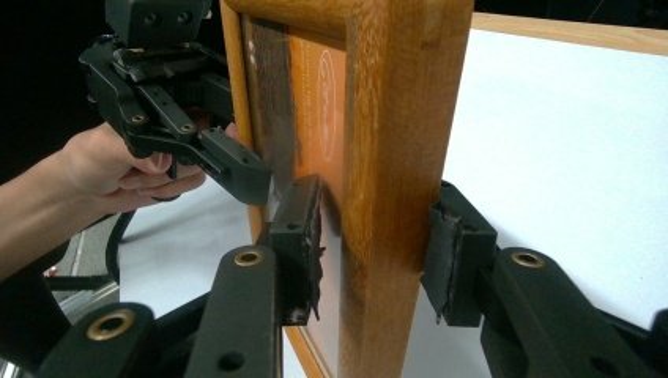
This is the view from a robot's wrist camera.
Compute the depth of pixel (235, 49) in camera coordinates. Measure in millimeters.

Pixel (235, 49) has a depth from the camera of 163 mm.

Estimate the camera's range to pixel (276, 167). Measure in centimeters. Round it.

Pixel (276, 167) is at a depth of 16 cm.

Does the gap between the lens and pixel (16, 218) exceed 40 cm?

no

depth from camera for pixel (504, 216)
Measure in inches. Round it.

Pixel (504, 216) is at a depth of 9 in.

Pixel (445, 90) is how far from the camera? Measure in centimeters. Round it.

In camera coordinates, pixel (445, 90) has a depth of 7 cm.

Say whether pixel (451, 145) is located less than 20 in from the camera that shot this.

yes

